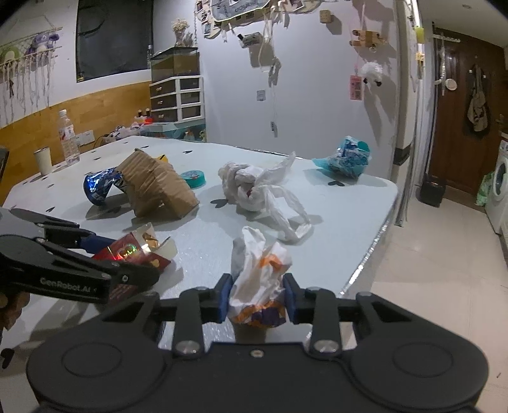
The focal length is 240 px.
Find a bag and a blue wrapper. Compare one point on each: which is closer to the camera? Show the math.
Bag: pixel (258, 267), depth ≈ 12.7 cm
Blue wrapper: pixel (97, 184), depth ≈ 31.8 cm
Comparison: 12.7 < 31.8
Answer: bag
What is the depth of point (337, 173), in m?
0.421
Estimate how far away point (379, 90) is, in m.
0.728
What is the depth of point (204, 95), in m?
1.342
